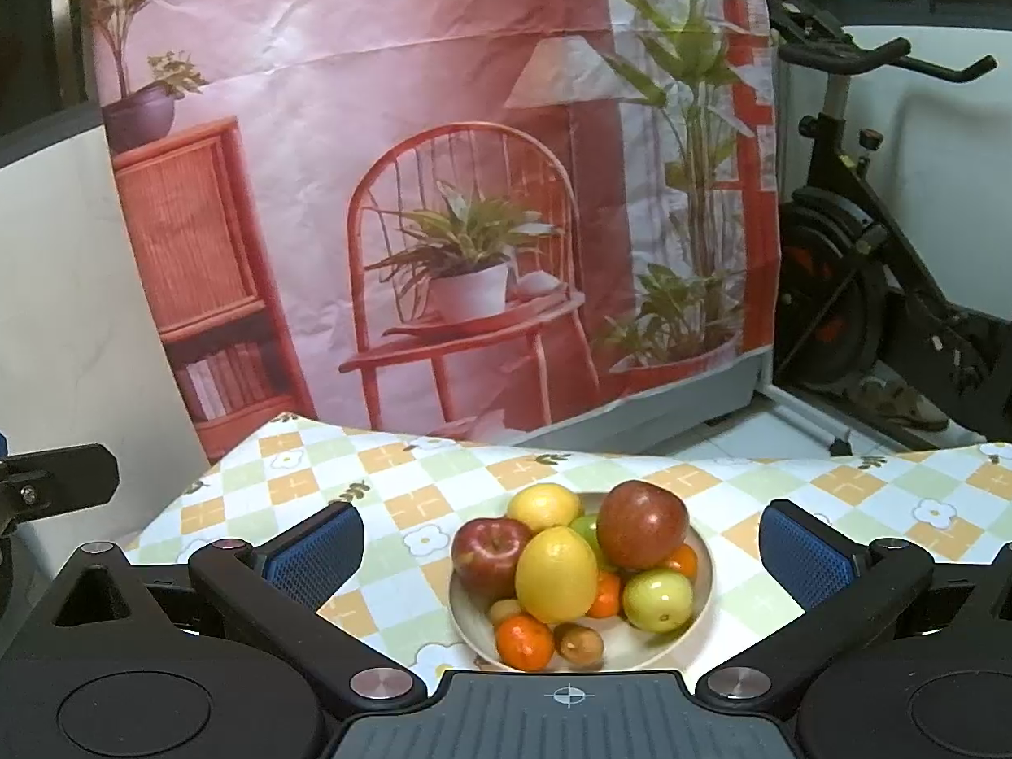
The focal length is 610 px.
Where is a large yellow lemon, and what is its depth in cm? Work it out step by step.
Pixel: (556, 573)
Edge pixels: (522, 550), (592, 602)
Apparent span = √((592 - 522)² + (602 - 550)²) = 87 px
True span ≈ 5.6 cm
Distance from the camera = focal length · true span / apparent span = 610 · 5.6 / 87 = 39.3 cm
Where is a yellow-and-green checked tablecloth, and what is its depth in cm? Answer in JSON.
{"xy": [395, 503], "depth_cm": 55.9}
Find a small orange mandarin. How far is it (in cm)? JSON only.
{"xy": [525, 641], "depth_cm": 35.7}
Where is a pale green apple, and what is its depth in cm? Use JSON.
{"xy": [657, 600], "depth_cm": 37.4}
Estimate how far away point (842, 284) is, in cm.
123.4
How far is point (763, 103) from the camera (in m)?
1.153
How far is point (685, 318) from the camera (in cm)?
125.4
